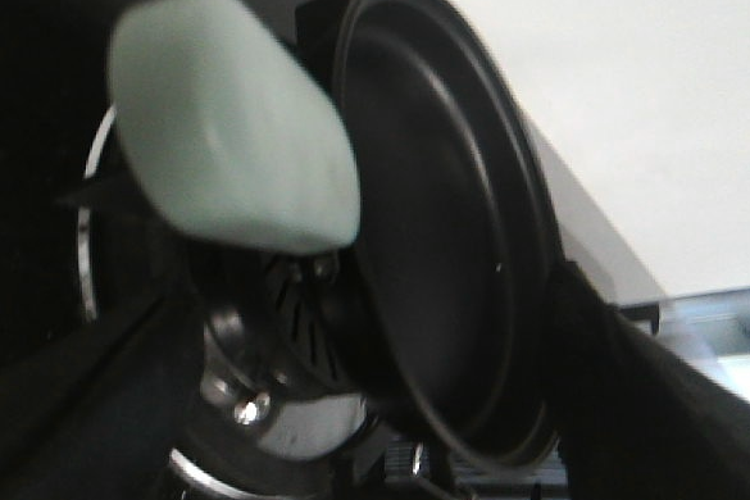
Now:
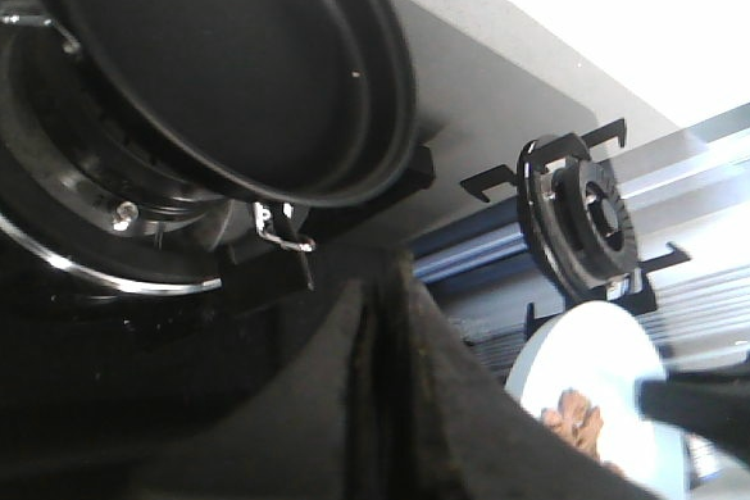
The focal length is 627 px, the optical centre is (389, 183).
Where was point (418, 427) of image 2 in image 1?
on the gripper
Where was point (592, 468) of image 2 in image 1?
on the gripper
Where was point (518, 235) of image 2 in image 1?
hidden
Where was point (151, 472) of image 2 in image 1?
on the gripper
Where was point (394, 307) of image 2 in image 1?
on the gripper
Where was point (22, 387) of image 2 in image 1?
out of view
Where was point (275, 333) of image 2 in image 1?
out of view
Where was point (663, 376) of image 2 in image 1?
out of view
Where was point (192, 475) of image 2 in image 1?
on the gripper
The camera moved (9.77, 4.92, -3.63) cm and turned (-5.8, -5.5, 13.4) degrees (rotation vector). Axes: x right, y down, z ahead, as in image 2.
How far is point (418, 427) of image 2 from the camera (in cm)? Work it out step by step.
In image 1: it moves with the camera, so can't triangulate
Depth by eye: about 7.3 cm
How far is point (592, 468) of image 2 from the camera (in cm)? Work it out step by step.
In image 1: it moves with the camera, so can't triangulate
Depth by eye: about 6.3 cm
